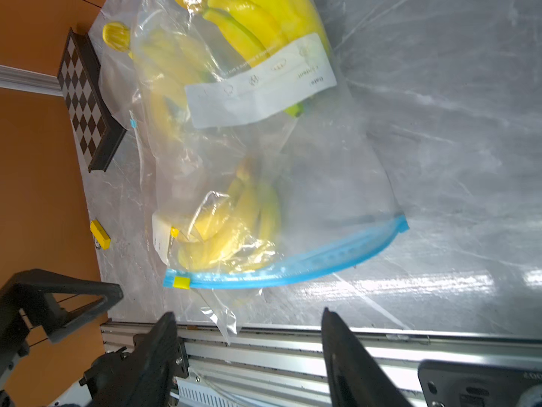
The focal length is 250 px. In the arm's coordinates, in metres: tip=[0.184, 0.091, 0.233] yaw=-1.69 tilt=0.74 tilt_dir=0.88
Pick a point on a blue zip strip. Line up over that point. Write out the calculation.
Blue zip strip: at (271, 277)
Where the gripper would land: (378, 217)
Error right in the picture: about -0.048 m
Error up in the picture: about -0.027 m
Picture right, in the arm's axes = (cos(yaw), sin(yaw)) = (cos(-1.69), sin(-1.69)) = (-0.119, -0.993)
Picture up, in the arm's axes = (-sin(yaw), cos(yaw)) = (0.993, -0.119)
Move = error right * picture right + error up * picture up = -0.048 * (-0.119, -0.993) + (-0.027) * (0.993, -0.119) = (-0.021, 0.051) m
Goal = tip + move = (0.184, 0.091) + (-0.021, 0.051) = (0.163, 0.142) m
Distance to move = sqrt((-0.021)^2 + 0.051^2) = 0.055 m
Lined up already (within 0.02 m)? 0.055 >= 0.02, so no
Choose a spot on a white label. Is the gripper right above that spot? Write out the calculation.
White label: at (244, 99)
Where the gripper would land: (378, 217)
Error right in the picture: about -0.105 m
Error up in the picture: about 0.112 m
Picture right, in the arm's axes = (cos(yaw), sin(yaw)) = (cos(-1.69), sin(-1.69)) = (-0.119, -0.993)
Picture up, in the arm's axes = (-sin(yaw), cos(yaw)) = (0.993, -0.119)
Move = error right * picture right + error up * picture up = -0.105 * (-0.119, -0.993) + 0.112 * (0.993, -0.119) = (0.124, 0.091) m
Goal = tip + move = (0.184, 0.091) + (0.124, 0.091) = (0.308, 0.182) m
Distance to move = sqrt(0.124^2 + 0.091^2) = 0.154 m
Lined up (within 0.02 m)? 0.154 >= 0.02, so no
